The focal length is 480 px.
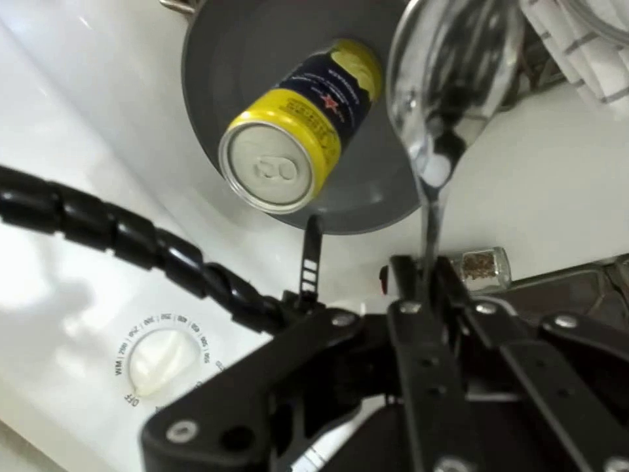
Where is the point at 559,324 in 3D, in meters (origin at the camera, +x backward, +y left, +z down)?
(-0.118, -0.061, 0.022)

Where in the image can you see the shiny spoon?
[453,71]

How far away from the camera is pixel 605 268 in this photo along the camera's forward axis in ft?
1.382

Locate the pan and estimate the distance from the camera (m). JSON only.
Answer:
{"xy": [387, 174], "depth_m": 0.376}

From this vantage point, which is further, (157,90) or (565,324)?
(157,90)

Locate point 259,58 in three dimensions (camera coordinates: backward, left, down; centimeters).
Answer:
(-36.1, 4.1, -13.3)

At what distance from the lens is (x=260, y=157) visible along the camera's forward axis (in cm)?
24.9

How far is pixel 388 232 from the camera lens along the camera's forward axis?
0.478 metres

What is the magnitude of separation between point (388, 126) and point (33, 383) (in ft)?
0.976

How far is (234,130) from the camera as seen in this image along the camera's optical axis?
245 mm

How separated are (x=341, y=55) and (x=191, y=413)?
271 mm

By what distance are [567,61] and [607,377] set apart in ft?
0.800

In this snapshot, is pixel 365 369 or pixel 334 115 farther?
pixel 334 115

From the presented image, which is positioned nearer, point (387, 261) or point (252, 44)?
point (252, 44)

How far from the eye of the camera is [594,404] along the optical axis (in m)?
0.081

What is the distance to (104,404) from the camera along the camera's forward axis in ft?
1.091

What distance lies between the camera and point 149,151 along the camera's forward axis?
469 mm

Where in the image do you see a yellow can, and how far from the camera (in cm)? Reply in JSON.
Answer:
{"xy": [308, 124], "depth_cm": 24.4}

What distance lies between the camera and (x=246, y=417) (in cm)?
8.6

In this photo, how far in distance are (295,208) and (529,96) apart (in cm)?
21.6
